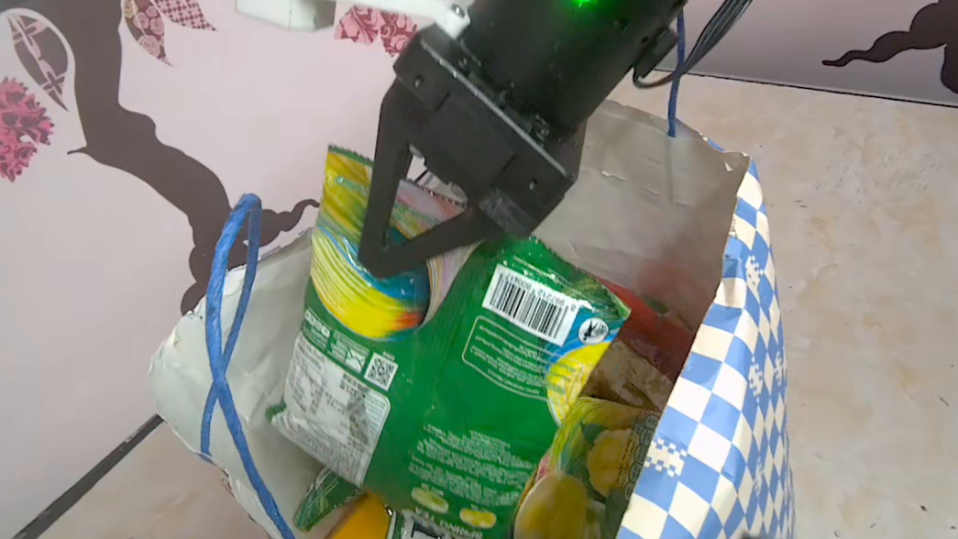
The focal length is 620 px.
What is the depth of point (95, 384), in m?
0.643
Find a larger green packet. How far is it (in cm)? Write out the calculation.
Position in the image: (429, 394)
Endpoints: (306, 297), (557, 430)
Apparent span = √((557 - 306)² + (430 - 297)²) = 284 px
Actual span ≈ 12.3 cm
Distance = focal length · actual span / apparent span = 620 · 12.3 / 284 = 26.9 cm
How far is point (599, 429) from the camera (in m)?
0.301
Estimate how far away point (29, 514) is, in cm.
62.6
